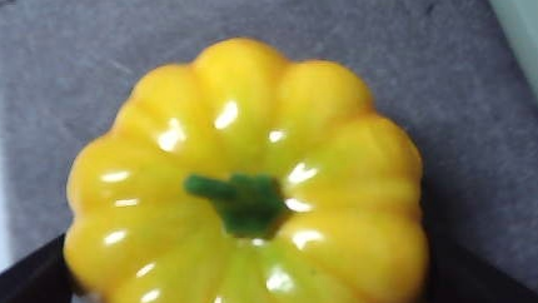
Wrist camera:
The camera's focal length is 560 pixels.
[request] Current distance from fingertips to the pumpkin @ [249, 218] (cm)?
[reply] Distance is 2.3 centimeters.
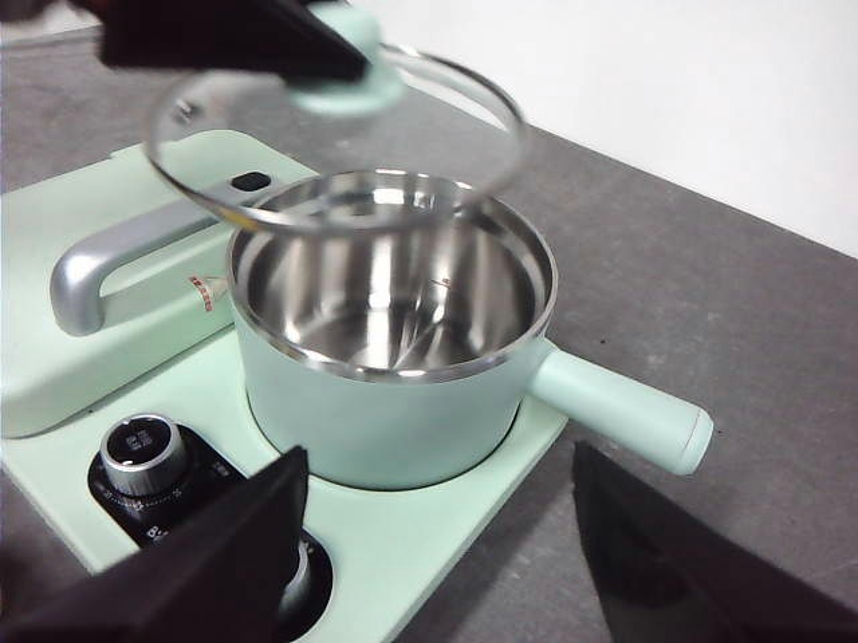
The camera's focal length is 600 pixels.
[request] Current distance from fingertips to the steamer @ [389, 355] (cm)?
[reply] Distance is 22.4 centimeters.
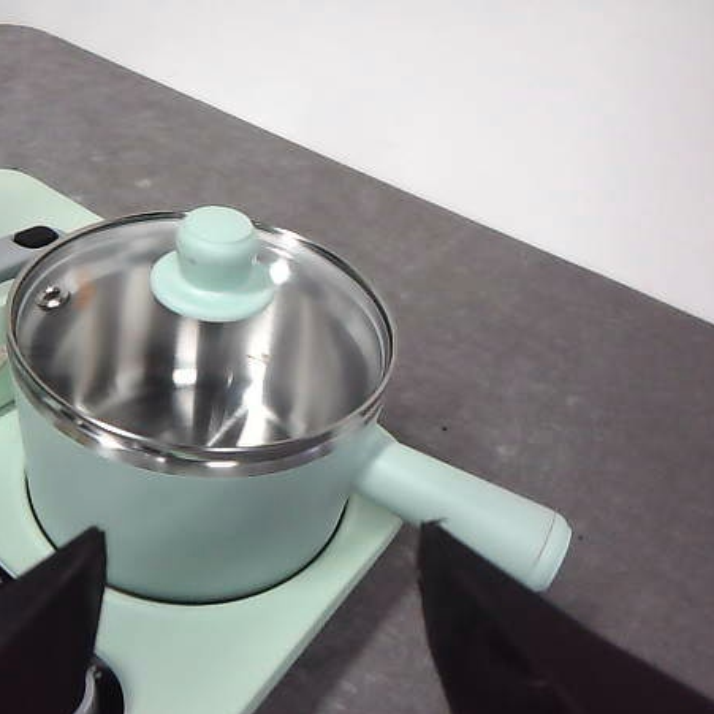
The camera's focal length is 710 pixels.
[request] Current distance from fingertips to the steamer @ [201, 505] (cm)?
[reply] Distance is 13.1 centimeters.
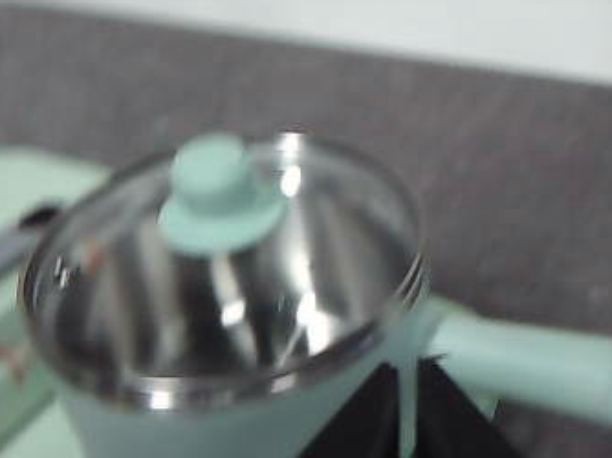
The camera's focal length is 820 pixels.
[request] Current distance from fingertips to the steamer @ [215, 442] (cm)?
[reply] Distance is 17.9 centimeters.
